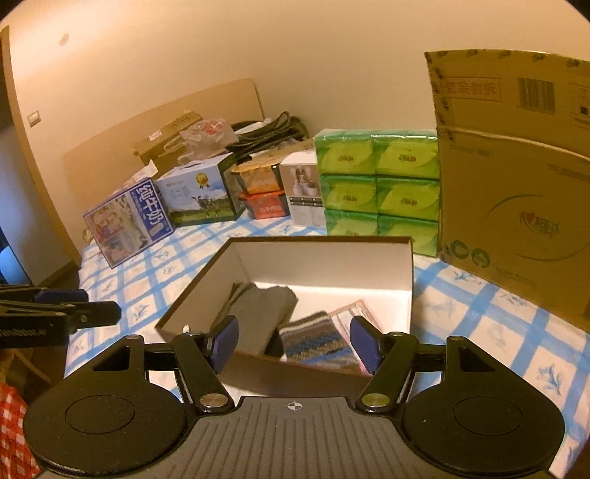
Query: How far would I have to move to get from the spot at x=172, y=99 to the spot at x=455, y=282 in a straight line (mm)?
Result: 1764 millimetres
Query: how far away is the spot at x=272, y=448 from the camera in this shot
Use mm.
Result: 43 millimetres
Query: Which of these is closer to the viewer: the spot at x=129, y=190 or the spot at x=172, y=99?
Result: the spot at x=129, y=190
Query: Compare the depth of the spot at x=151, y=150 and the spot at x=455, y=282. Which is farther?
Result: the spot at x=151, y=150
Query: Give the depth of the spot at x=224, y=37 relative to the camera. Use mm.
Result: 1402 millimetres
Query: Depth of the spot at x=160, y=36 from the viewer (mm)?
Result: 1188 millimetres
